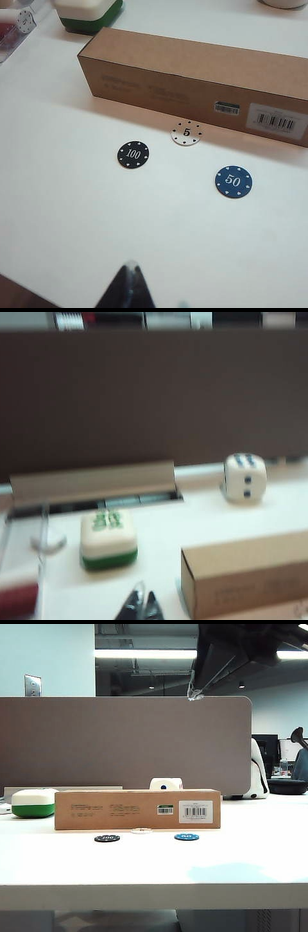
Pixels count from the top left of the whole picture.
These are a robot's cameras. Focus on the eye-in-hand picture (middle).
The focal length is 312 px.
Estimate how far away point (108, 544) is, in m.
0.47
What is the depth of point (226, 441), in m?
0.80
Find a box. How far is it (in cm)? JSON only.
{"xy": [277, 567], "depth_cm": 40.2}
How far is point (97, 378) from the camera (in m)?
0.67
